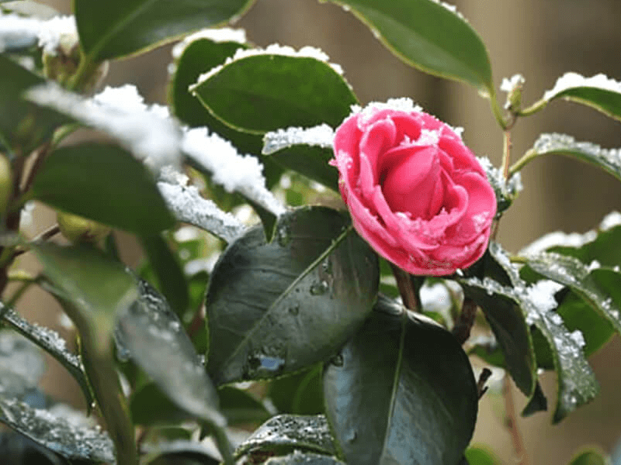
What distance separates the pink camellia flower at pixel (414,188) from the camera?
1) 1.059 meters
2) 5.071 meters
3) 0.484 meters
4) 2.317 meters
3
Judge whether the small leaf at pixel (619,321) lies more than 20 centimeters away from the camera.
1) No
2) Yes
2
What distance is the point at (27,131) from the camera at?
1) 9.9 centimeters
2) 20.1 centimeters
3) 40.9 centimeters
3
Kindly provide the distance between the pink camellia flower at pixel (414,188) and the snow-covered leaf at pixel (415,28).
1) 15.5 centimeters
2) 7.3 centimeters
2
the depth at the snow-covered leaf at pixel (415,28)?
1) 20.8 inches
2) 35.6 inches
1
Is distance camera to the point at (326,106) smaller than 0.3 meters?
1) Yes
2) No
2
